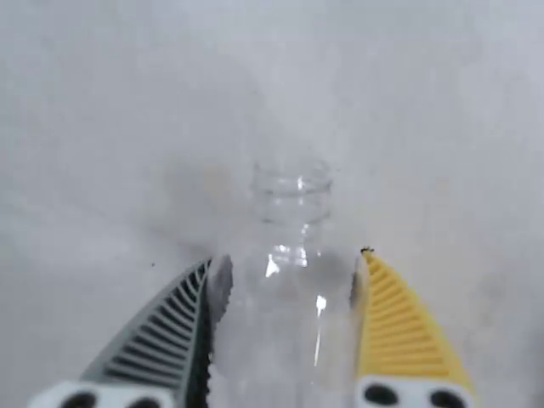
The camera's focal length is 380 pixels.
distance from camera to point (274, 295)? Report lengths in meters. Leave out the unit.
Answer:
0.130
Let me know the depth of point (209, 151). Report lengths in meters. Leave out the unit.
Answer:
0.121
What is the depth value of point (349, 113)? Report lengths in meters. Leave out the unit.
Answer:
0.118
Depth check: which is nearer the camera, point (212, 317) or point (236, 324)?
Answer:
point (212, 317)
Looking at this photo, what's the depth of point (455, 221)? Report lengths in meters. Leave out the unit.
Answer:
0.125
